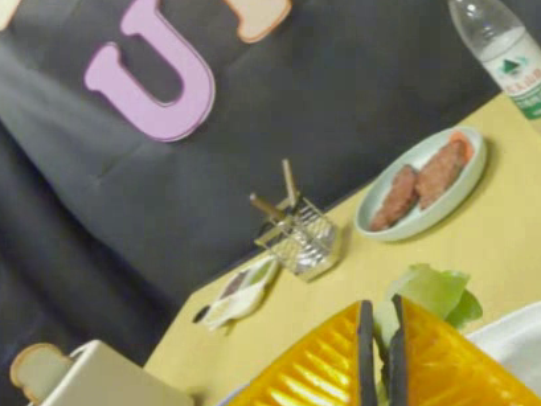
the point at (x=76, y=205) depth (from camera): 45.9 inches.
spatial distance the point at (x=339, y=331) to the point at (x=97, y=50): 41.2 inches.
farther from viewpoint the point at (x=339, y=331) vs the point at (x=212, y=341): The point at (x=212, y=341).
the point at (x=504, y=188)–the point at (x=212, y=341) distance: 22.0 inches.
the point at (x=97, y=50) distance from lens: 37.5 inches.
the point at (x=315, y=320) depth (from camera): 21.0 inches.
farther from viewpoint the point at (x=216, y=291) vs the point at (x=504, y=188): The point at (x=216, y=291).
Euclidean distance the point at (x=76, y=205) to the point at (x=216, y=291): 20.4 inches.
